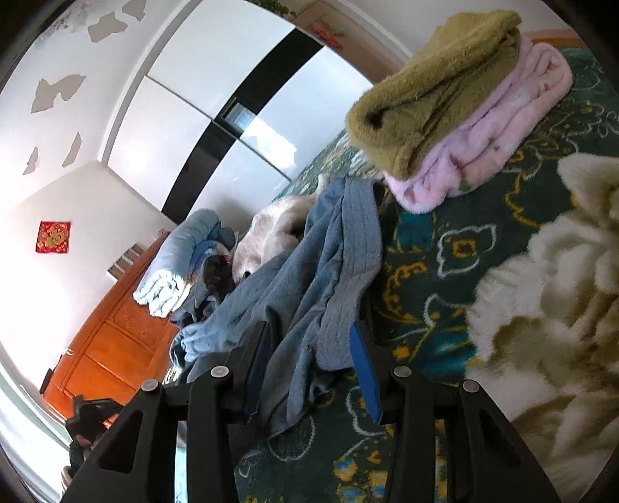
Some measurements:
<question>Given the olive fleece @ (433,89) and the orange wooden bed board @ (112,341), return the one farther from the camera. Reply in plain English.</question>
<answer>Looking at the olive fleece @ (433,89) and the orange wooden bed board @ (112,341), the one further back is the orange wooden bed board.</answer>
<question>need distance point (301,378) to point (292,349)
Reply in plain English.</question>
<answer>A straight line from point (301,378) to point (292,349) would be 3.0 centimetres long.</answer>
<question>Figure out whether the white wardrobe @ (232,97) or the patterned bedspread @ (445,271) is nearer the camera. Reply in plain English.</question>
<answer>Comparing how far the patterned bedspread @ (445,271) and the white wardrobe @ (232,97) are from the camera, the nearer is the patterned bedspread.</answer>
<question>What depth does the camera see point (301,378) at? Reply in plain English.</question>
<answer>In camera coordinates, point (301,378) has a depth of 15.6 centimetres.</answer>
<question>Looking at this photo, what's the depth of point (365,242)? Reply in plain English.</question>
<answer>The distance from the camera to point (365,242) is 21.6 centimetres.</answer>
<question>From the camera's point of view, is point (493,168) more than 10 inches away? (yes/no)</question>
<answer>no</answer>
